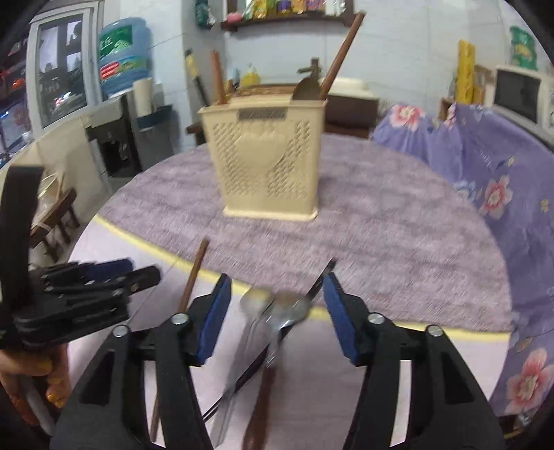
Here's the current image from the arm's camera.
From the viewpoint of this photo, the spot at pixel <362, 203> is 0.32 m away.
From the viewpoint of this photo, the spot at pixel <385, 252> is 0.24 m away.
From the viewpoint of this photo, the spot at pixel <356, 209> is 0.31 m away.
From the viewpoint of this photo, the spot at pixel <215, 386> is 0.13 m away.
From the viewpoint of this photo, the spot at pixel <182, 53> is 0.67 m away.
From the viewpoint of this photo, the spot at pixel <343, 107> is 0.64 m away.
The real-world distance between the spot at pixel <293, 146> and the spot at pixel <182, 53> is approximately 0.95 m.
